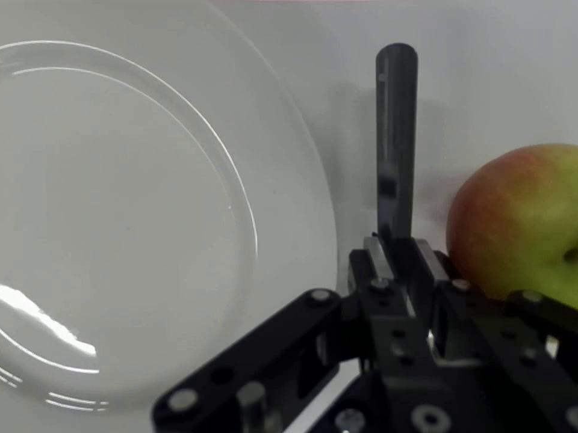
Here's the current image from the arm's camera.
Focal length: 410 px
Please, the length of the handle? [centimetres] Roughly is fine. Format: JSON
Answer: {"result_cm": 8}
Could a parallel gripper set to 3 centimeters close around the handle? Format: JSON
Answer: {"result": true}
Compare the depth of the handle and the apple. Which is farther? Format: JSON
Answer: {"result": "handle"}
